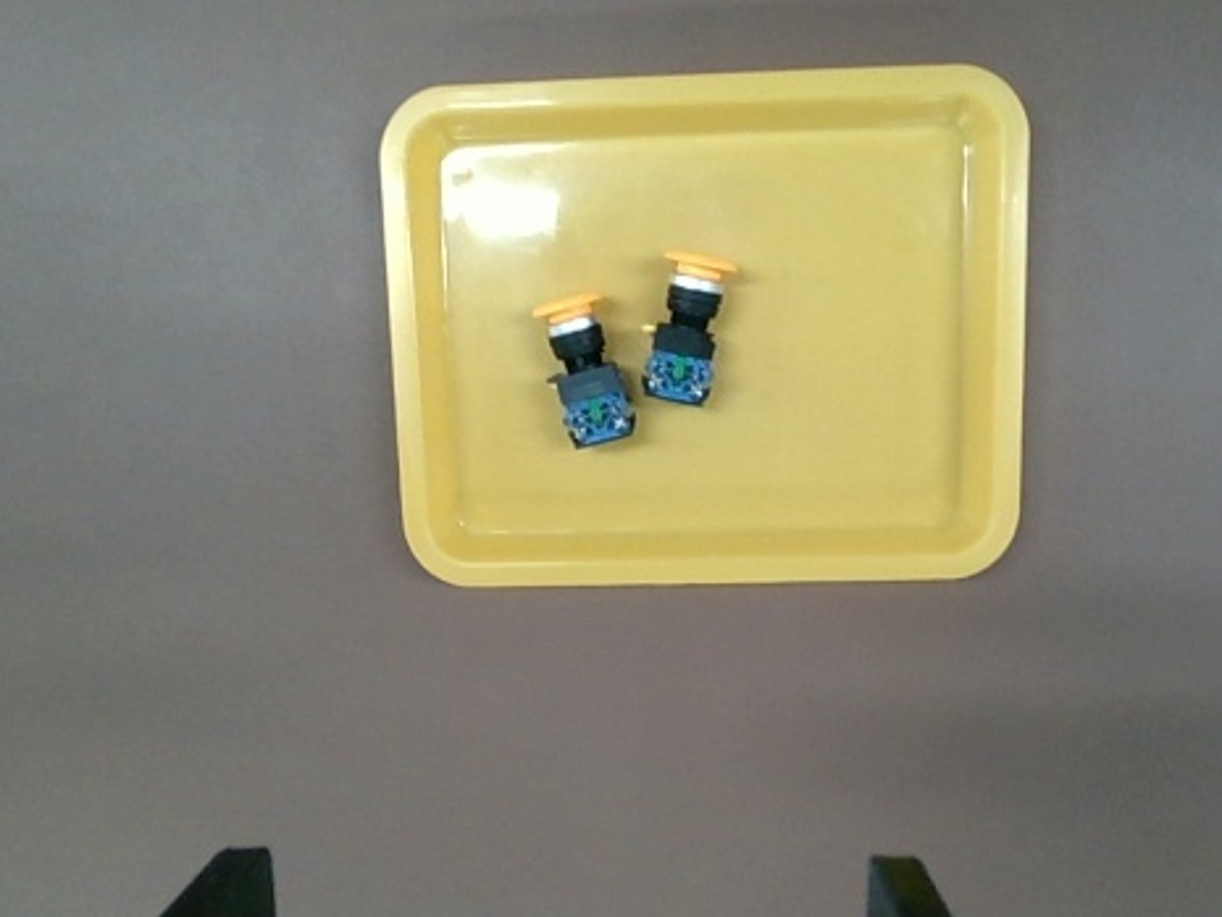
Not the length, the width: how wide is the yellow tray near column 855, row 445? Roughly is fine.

34 centimetres

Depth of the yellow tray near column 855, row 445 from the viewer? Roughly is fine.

57 centimetres

